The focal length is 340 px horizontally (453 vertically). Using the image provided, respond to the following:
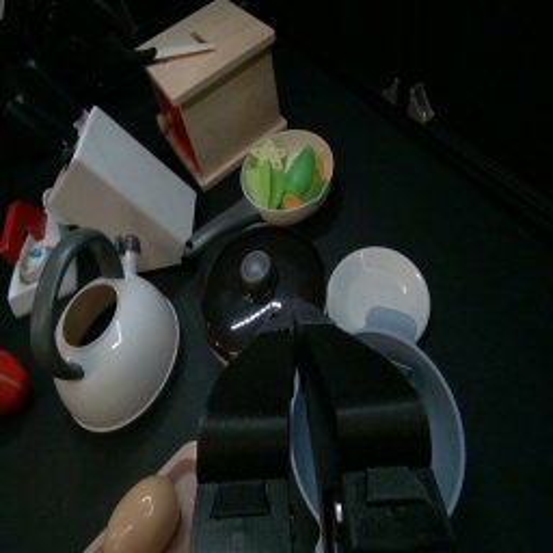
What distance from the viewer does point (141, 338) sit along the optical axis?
34.3cm

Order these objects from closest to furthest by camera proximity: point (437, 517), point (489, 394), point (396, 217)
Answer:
point (437, 517)
point (489, 394)
point (396, 217)

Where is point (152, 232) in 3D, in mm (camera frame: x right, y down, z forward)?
(-157, -40, 422)

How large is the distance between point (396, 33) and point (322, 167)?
19.0 centimetres

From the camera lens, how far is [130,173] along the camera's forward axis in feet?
1.352

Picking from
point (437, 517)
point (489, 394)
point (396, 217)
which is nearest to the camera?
point (437, 517)

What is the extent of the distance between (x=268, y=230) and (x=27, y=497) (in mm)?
329

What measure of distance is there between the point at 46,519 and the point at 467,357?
0.429 m

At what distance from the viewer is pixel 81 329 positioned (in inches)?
15.01

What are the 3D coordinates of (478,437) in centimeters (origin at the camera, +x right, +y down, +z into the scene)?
(17.7, 10.8, 29.7)

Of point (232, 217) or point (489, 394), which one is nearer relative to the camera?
point (489, 394)

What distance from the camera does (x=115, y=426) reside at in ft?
1.146

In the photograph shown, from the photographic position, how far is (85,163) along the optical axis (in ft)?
1.187

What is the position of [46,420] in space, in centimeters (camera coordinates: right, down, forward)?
(-26.4, 12.4, 38.3)

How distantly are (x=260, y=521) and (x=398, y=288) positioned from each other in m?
0.344

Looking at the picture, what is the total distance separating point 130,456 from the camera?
1.127 ft

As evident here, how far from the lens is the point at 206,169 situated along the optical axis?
0.527 meters

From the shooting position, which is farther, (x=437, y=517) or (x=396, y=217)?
(x=396, y=217)

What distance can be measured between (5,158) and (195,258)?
1.671ft

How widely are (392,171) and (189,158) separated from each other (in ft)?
1.040

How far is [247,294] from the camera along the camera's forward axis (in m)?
0.361

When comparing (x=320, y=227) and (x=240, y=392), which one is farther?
(x=320, y=227)

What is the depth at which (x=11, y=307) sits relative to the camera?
46.2 centimetres
